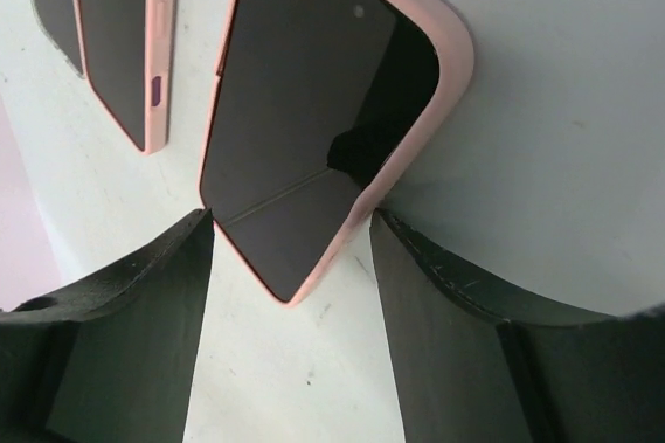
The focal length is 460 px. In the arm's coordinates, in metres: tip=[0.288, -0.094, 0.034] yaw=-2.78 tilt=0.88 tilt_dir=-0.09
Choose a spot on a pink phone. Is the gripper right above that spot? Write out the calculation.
Pink phone: at (344, 66)
Going straight down, the gripper lands at: (314, 205)
Error right in the image ≈ 0.011 m
Error up in the image ≈ 0.051 m
Image right, in the arm's axes = (cos(yaw), sin(yaw)) = (cos(-2.78), sin(-2.78)) = (-0.935, -0.354)
Image up, in the arm's axes = (-sin(yaw), cos(yaw)) = (0.354, -0.935)
Move = error right × image right + error up × image up = 0.011 × (-0.935, -0.354) + 0.051 × (0.354, -0.935) = (0.008, -0.052) m
New position = tip + move = (0.288, -0.094) + (0.008, -0.052) = (0.296, -0.146) m
Length of the move = √(0.008² + (-0.052)²) = 0.053 m
Lined up (within 0.02 m)? 0.053 ≥ 0.02, so no
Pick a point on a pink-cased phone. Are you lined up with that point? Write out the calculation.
Pink-cased phone: at (157, 1)
Going straight down, the gripper lands at: (314, 205)
Error right in the image ≈ -0.087 m
Error up in the image ≈ 0.055 m
Image right, in the arm's axes = (cos(yaw), sin(yaw)) = (cos(-2.78), sin(-2.78)) = (-0.935, -0.354)
Image up, in the arm's axes = (-sin(yaw), cos(yaw)) = (0.354, -0.935)
Move = error right × image right + error up × image up = -0.087 × (-0.935, -0.354) + 0.055 × (0.354, -0.935) = (0.101, -0.021) m
New position = tip + move = (0.288, -0.094) + (0.101, -0.021) = (0.389, -0.115) m
Length of the move = √(0.101² + (-0.021)²) = 0.103 m
Lined up (within 0.02 m)? 0.103 ≥ 0.02, so no
